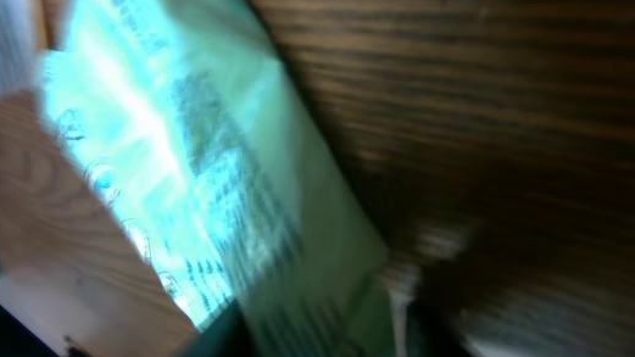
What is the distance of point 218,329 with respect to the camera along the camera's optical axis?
7.6cm

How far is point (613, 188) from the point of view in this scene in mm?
59

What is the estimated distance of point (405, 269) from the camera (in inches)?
3.63

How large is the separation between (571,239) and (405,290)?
0.132 feet

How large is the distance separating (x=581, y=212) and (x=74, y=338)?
38.3cm

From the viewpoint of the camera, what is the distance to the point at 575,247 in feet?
0.22

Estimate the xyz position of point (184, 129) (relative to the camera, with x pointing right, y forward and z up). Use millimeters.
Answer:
(-25, 76, 9)

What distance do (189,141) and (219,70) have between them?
1.5 centimetres

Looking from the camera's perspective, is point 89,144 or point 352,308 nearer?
point 352,308

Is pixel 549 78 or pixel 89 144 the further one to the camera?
pixel 89 144

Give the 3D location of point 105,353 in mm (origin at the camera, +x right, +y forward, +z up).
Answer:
(-154, 297, -128)

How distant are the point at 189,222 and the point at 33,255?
10.73 inches

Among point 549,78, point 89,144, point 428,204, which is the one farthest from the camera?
point 89,144

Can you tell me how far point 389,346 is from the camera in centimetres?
7.8

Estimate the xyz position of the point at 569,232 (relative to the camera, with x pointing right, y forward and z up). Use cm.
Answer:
(4.4, 6.6, -0.9)

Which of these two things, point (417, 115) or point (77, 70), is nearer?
point (417, 115)

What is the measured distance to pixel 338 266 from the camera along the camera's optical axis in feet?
0.24

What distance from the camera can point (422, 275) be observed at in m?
0.09

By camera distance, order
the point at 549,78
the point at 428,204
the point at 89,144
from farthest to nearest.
the point at 89,144 → the point at 428,204 → the point at 549,78

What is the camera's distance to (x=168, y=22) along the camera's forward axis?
2.88 inches

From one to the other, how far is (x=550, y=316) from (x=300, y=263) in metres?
0.05

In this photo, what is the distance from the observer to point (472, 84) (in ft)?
0.21

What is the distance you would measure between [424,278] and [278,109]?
0.05m
